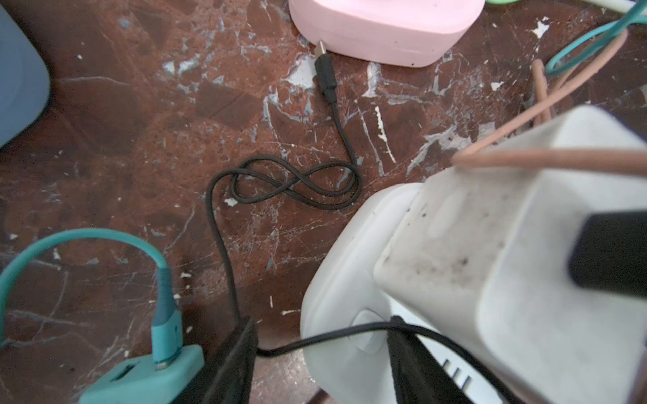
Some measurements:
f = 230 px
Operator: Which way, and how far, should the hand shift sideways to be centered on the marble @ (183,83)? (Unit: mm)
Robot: 72 millimetres to the left
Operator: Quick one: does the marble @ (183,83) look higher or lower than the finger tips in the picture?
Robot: higher
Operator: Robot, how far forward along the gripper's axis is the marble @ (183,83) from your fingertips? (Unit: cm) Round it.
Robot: approx. 7 centimetres
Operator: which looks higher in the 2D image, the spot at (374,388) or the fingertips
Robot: the fingertips
